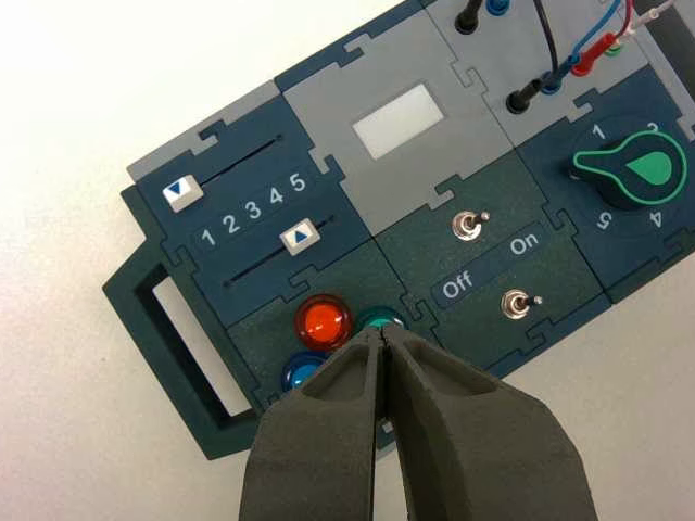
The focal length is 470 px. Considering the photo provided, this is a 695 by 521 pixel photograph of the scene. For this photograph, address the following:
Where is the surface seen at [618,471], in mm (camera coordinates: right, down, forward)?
(205, 161, 353)

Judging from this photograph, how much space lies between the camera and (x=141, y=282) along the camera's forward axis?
26.8 centimetres

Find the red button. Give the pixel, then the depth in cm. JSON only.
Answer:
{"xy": [323, 321], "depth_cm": 26.1}

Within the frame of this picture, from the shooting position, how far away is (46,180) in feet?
1.149

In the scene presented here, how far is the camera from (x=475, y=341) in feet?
0.892

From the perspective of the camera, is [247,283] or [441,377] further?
[247,283]

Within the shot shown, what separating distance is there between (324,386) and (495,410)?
3.2cm

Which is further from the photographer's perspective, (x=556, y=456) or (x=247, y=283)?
(x=247, y=283)

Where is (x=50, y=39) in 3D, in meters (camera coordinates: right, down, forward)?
(-0.225, -0.168, 0.355)

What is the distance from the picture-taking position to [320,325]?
0.856ft

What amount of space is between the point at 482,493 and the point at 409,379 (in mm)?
34

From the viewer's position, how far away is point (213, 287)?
0.880ft

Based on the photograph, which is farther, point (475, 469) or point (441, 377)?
point (441, 377)

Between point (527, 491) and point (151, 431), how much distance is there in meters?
0.337

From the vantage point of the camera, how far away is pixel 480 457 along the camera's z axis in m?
0.070

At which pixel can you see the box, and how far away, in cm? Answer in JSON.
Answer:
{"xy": [478, 262], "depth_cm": 27.4}

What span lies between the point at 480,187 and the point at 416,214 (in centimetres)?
4.1

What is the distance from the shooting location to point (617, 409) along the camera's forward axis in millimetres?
354

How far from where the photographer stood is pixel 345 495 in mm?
68
